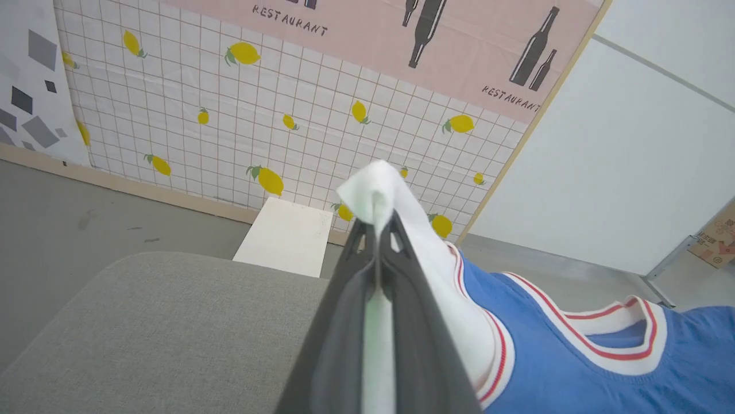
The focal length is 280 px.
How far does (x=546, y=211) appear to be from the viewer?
115.7cm

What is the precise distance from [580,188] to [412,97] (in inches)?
33.36

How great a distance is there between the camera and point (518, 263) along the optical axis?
1269mm

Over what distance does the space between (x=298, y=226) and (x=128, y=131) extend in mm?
564

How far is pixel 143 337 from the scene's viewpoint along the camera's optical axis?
1.015ft

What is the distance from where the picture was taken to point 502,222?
1189 mm

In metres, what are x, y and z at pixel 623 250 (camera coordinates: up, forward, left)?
(-0.266, 1.289, -1.226)

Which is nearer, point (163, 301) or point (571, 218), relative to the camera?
point (163, 301)

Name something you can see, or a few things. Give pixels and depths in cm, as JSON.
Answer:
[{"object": "lemon-print wall panel", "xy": [230, 115], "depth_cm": 75.7}, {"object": "white box", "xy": [284, 236], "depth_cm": 79.7}]

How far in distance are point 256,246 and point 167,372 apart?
46.1cm

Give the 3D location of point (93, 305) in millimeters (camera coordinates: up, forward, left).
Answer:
(-137, 330, 342)

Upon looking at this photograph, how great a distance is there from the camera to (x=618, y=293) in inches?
51.65

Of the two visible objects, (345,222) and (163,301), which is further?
(345,222)

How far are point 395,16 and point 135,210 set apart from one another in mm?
961

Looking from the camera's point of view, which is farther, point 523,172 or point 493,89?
point 523,172

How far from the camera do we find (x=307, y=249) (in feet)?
2.547

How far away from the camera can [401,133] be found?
78.4cm

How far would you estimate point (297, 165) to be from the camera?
84.3 cm
